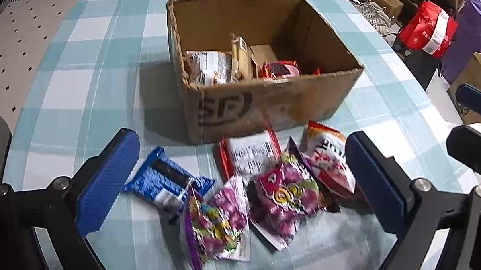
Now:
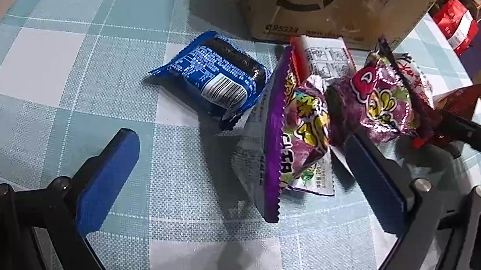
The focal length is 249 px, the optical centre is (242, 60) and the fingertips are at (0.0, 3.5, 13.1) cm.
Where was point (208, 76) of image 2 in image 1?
[155, 191]
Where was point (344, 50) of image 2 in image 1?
[266, 144]
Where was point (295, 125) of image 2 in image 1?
[205, 227]
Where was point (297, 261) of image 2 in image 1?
out of view
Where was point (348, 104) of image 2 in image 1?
[261, 197]
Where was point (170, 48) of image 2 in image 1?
[134, 163]
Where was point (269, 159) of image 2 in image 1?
[189, 247]
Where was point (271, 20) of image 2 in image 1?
[200, 134]
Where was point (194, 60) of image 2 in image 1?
[146, 180]
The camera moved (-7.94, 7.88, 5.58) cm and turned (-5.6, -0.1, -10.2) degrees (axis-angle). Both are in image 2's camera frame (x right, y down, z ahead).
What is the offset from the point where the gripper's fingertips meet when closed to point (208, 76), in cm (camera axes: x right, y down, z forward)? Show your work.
In image 1: (155, 191)
Lens distortion: too large to triangulate
Estimated depth ~ 15.6 cm
Right of the camera = (x - centre x) * depth / focal length = (208 - 242) * 15.6 / 249 = -2.1 cm
Down from the camera = (y - centre y) * depth / focal length = (76 - 60) * 15.6 / 249 = 1.0 cm
Offset = (right, down, depth) - fingertips = (-2.1, 1.0, 15.6) - (0.0, 3.5, 13.1) = (-2.1, -2.5, 2.5) cm
Between the fingers? no
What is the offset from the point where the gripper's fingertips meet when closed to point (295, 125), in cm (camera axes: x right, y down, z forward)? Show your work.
In image 1: (205, 227)
Lens distortion: too large to triangulate
Estimated depth ~ 12.2 cm
Right of the camera ~ 2.7 cm
Down from the camera ~ 3.3 cm
Offset = (right, down, depth) - fingertips = (2.7, 3.3, 12.2) - (0.0, 3.5, 13.1) = (2.7, -0.2, -0.9) cm
Between the fingers? maybe
